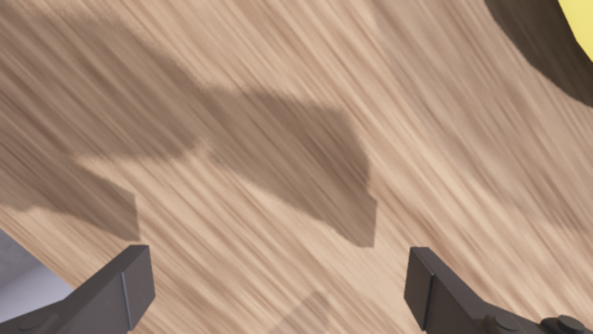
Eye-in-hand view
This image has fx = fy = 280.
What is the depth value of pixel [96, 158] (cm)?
Approx. 11.6 centimeters
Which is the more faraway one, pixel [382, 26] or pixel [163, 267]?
Pixel [163, 267]
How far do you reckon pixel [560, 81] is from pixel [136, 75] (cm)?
Approx. 16.5 centimeters
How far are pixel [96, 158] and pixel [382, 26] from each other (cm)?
Approx. 12.6 centimeters
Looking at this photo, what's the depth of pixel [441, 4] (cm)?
Approx. 10.2 centimeters
